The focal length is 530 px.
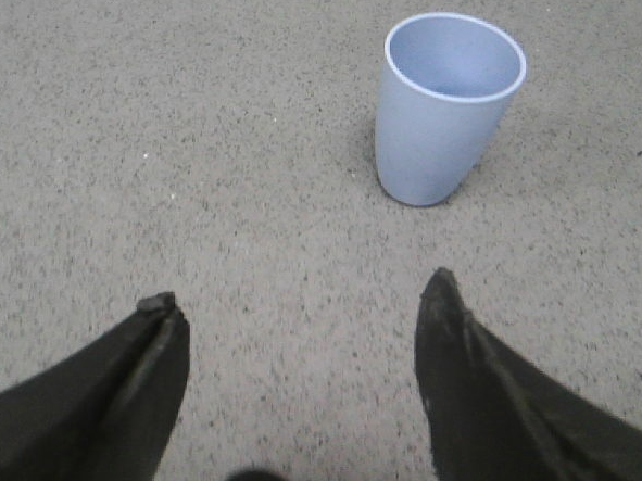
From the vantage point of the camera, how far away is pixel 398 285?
331 millimetres

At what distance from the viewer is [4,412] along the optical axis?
0.070 metres

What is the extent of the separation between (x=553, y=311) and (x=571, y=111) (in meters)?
0.191

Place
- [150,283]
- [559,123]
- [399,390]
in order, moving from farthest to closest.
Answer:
[559,123]
[150,283]
[399,390]

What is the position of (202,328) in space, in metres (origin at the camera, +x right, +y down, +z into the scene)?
(-0.067, 0.050, 0.306)

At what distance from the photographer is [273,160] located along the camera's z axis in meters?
0.382

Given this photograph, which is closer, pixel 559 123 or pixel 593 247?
pixel 593 247

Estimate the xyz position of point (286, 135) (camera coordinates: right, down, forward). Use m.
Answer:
(-0.026, -0.079, 0.396)

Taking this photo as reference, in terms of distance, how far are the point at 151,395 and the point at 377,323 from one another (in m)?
0.232

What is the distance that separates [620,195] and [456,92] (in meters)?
0.145

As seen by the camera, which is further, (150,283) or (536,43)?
(536,43)

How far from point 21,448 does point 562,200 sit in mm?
378

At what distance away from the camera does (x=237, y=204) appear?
357 millimetres

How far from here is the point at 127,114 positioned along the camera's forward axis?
39.8cm

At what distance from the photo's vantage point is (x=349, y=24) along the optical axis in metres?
0.482

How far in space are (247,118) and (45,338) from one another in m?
0.205

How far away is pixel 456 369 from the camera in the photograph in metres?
0.097

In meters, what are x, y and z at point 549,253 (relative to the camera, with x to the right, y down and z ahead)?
(0.148, 0.008, 0.351)

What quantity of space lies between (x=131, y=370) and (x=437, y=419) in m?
0.057

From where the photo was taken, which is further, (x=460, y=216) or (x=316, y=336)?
(x=460, y=216)

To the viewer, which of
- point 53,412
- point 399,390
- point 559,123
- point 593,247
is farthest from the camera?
point 559,123

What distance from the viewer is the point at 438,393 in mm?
105

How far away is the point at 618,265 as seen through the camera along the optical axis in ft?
1.146
